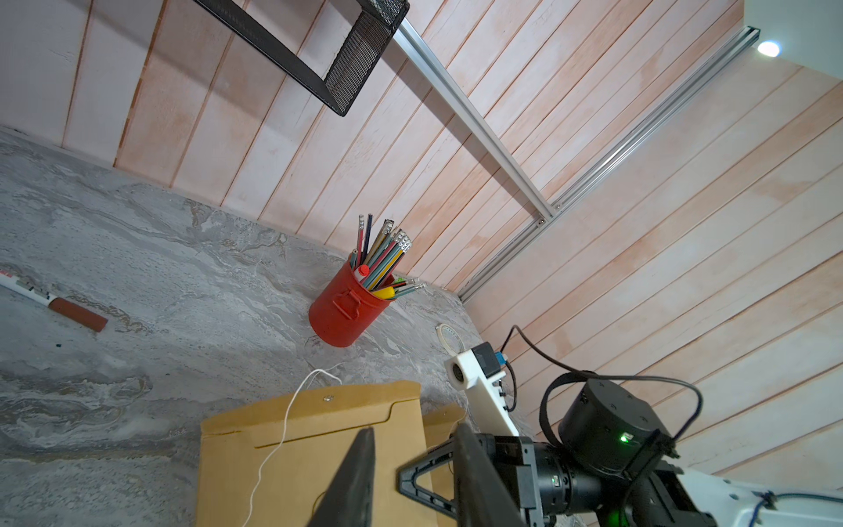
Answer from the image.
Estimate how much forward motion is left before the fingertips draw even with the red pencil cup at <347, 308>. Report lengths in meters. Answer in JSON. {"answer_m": 0.295}
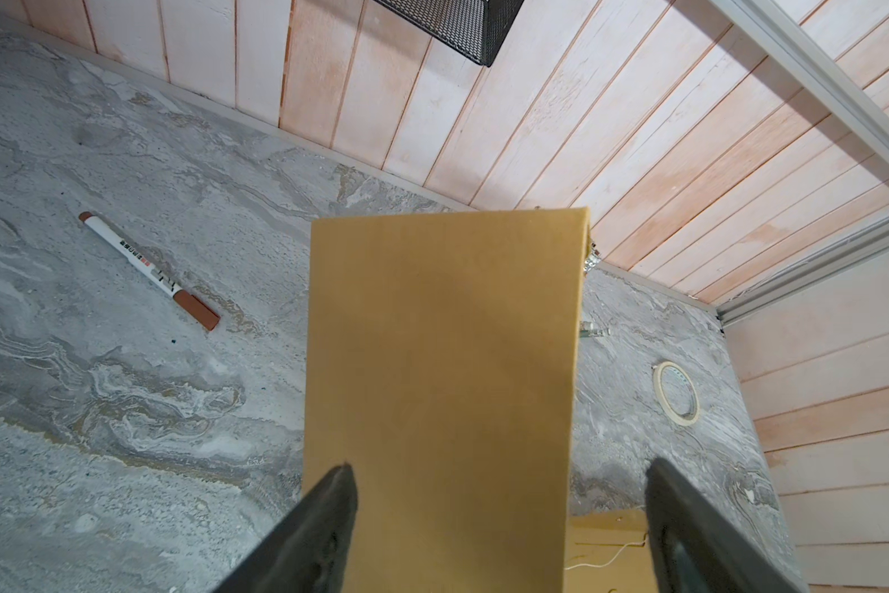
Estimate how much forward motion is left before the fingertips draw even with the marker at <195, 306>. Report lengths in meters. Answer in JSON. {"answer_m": 0.219}
